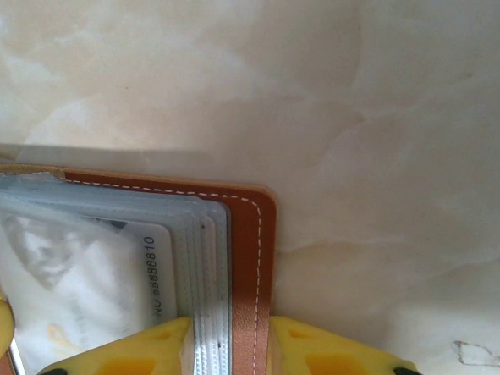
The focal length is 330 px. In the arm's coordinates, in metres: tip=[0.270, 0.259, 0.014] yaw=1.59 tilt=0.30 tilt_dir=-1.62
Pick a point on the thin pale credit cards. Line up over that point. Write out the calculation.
Thin pale credit cards: pixel (155, 271)
Spot straight below the gripper: (232, 331)
Offset right in the image ≈ -0.018 m
Offset up in the image ≈ 0.022 m
Image right, in the arm's axes = (cos(yaw), sin(yaw)) = (cos(1.59), sin(1.59)) = (-0.019, 1.000)
Image up, in the arm's axes = (-sin(yaw), cos(yaw)) = (-1.000, -0.019)
Move = offset right × image right + offset up × image up = -0.018 × (-0.019, 1.000) + 0.022 × (-1.000, -0.019) = (-0.022, -0.018) m
New position = tip + move = (0.270, 0.259) + (-0.022, -0.018) = (0.248, 0.241) m
Distance to move = √((-0.022)² + (-0.018)²) = 0.028 m
Lined up before moving (within 0.02 m)? 0.028 ≥ 0.02, so no
